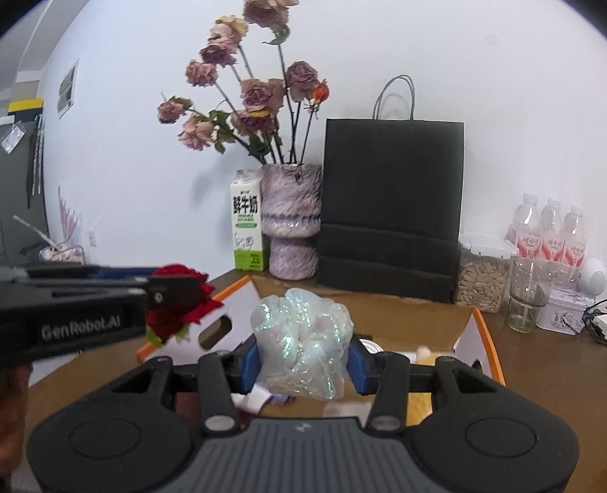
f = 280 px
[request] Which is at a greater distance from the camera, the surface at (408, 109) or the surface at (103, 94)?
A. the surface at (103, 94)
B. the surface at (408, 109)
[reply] A
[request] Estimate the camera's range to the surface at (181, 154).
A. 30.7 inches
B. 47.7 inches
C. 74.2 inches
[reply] A
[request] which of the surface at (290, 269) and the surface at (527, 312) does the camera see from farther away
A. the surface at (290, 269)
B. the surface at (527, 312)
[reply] A
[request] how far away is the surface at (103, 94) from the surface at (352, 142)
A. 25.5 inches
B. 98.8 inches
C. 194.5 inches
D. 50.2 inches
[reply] D
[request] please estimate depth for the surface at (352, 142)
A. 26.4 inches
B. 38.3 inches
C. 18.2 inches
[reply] C
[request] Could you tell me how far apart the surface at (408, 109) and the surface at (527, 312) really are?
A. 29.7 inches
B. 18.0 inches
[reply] B
